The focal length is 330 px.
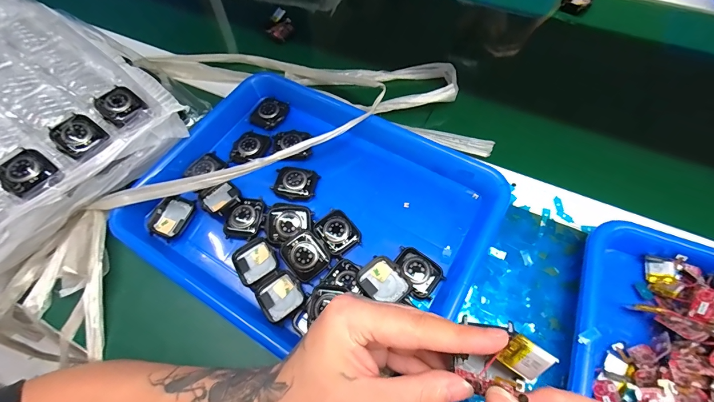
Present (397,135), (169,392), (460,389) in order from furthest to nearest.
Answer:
(397,135), (169,392), (460,389)

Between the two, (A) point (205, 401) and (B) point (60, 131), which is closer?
(A) point (205, 401)

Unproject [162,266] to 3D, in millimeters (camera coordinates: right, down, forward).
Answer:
(-198, 67, 335)

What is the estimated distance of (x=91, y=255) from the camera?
0.308 metres

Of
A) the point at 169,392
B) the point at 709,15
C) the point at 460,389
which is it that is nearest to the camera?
the point at 460,389

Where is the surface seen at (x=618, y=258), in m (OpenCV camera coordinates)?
(0.238, 0.053, 0.299)

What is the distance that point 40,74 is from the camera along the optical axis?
345mm

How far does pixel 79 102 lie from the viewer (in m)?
0.336

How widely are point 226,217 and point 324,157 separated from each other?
0.122m

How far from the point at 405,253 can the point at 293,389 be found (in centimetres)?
16.2

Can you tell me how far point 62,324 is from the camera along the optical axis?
30.4 centimetres

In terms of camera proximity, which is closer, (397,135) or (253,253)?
(253,253)

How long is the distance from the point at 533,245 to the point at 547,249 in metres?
0.013

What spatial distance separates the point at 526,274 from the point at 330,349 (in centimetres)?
21.8

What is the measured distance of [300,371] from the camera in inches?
7.13

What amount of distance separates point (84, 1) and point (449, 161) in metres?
0.760

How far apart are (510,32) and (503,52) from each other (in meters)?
0.111

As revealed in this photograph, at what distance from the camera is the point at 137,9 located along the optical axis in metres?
0.724

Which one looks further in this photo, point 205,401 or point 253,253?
point 253,253

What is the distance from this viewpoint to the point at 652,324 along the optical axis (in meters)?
0.270

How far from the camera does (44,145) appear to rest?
312 millimetres

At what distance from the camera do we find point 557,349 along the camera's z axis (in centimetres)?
27.7

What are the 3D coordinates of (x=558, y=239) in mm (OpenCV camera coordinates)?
(197, 38, 321)
